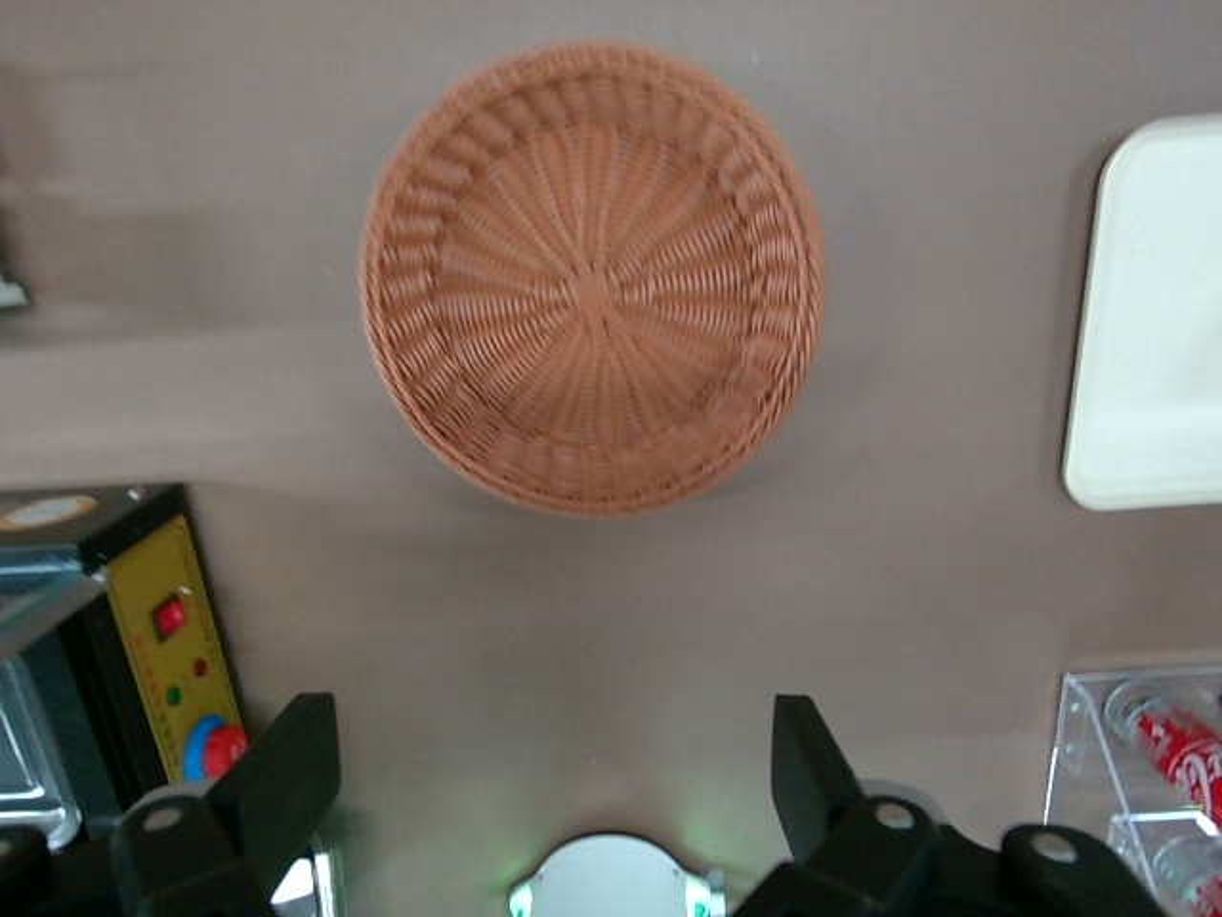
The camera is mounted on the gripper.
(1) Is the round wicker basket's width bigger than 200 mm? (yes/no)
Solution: Yes.
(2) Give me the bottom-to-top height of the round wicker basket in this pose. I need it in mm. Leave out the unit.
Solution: 58
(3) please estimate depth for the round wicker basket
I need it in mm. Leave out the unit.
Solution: 505
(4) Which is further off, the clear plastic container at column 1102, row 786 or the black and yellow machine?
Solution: clear plastic container
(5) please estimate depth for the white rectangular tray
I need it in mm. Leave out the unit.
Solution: 544
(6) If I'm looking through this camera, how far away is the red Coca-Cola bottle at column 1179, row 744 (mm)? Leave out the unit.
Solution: 556
